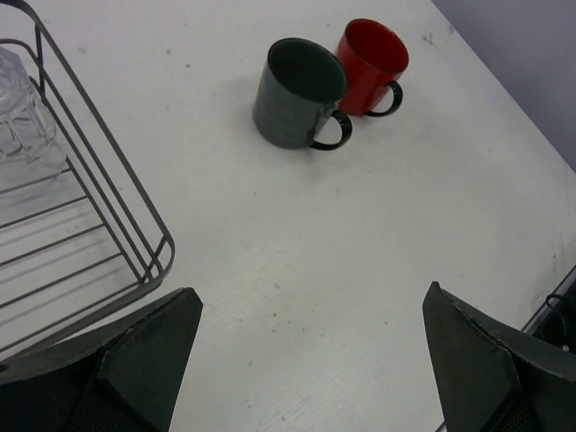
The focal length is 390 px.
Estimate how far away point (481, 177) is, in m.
0.585
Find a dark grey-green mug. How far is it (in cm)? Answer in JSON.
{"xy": [303, 85], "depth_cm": 46.6}
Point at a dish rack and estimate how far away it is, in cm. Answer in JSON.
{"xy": [78, 258], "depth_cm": 33.1}
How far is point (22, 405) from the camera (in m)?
0.063
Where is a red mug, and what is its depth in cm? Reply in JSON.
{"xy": [369, 67], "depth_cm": 45.8}
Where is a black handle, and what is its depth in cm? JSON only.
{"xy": [343, 120], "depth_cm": 41.0}
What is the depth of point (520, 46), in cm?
71.3
